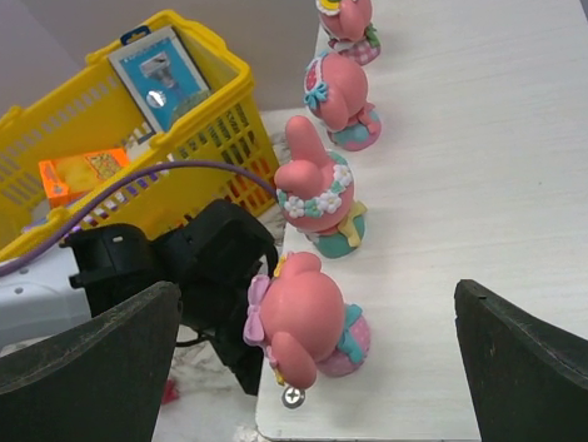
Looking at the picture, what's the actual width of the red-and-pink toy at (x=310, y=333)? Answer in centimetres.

4.1cm

